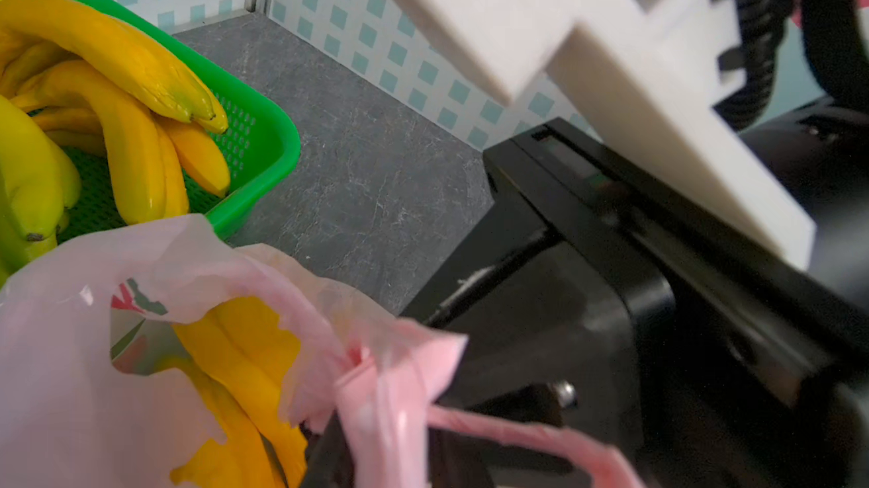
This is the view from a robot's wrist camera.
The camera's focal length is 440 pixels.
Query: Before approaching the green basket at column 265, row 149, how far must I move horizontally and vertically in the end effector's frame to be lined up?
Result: Left: 4.8 in; down: 2.4 in
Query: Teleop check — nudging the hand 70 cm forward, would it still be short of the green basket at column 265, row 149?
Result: No
